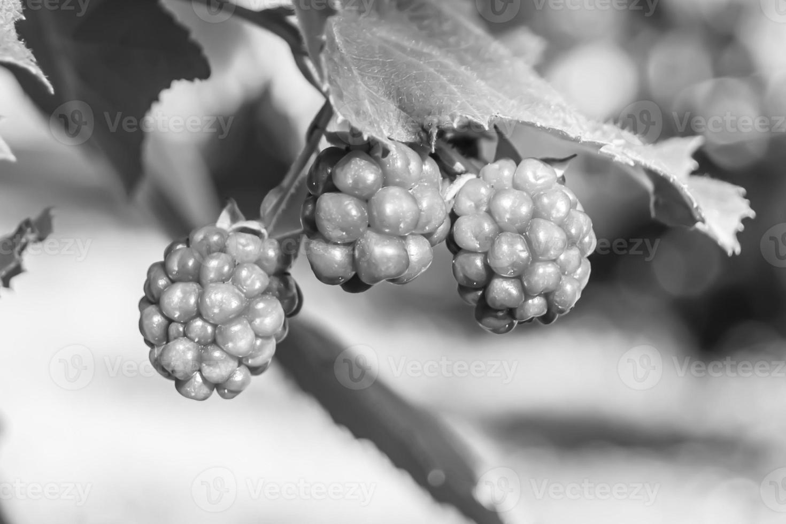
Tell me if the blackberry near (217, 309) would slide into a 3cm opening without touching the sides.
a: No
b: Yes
b
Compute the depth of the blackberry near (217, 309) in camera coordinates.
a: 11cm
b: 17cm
a
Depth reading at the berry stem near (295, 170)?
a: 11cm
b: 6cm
a
